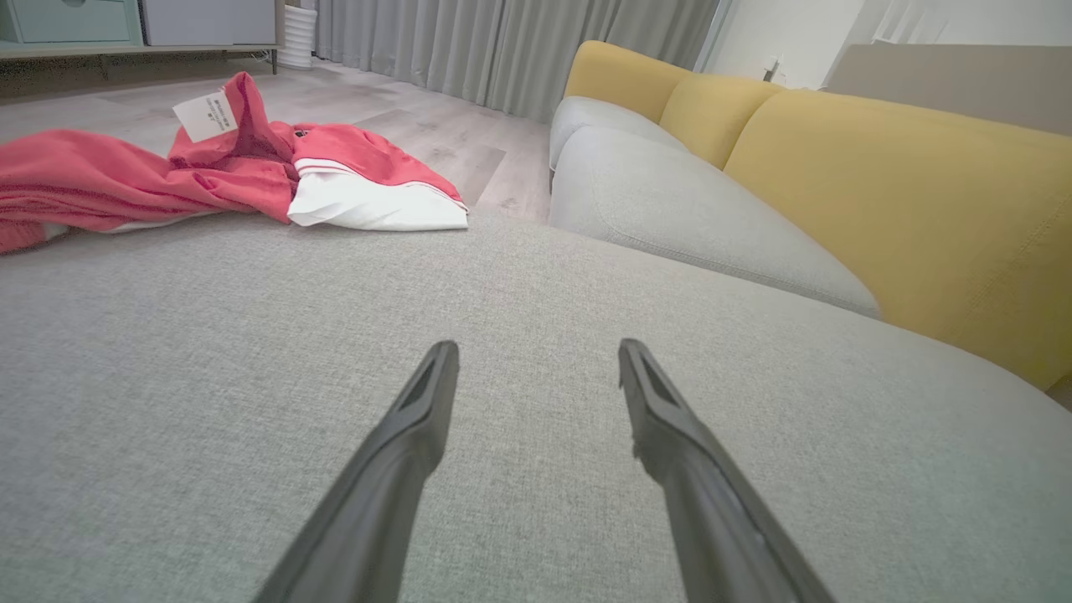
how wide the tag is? Approx. 0.032 m.
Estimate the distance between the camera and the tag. Approx. 0.266 m.
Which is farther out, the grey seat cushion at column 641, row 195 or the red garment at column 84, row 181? The grey seat cushion.
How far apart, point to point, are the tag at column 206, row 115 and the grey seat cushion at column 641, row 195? Approx. 0.640 m.
